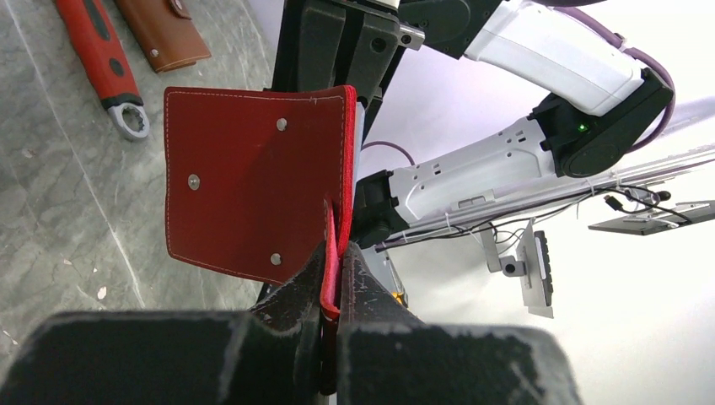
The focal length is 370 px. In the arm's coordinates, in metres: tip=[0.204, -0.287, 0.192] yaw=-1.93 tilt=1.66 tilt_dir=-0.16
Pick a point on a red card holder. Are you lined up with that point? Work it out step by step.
Red card holder: pixel (259, 145)
Spot straight below the gripper: (46, 342)
Gap right in the picture ≈ -0.041 m, ignoring height (the point only appears right of the landing spot because of the viewpoint)
Gap up in the picture ≈ 0.034 m
Picture right, in the arm's axes = (cos(yaw), sin(yaw)) = (cos(-1.93), sin(-1.93)) = (-0.352, -0.936)
Picture up, in the arm's axes = (-sin(yaw), cos(yaw)) = (0.936, -0.352)
Move = gap right × picture right + gap up × picture up = -0.041 × (-0.352, -0.936) + 0.034 × (0.936, -0.352) = (0.046, 0.026) m
Target = tip + move = (0.204, -0.287) + (0.046, 0.026) = (0.250, -0.261) m
Length of the move = √(0.046² + 0.026²) = 0.053 m
Lined up (within 0.02 m)? 0.053 ≥ 0.02, so no
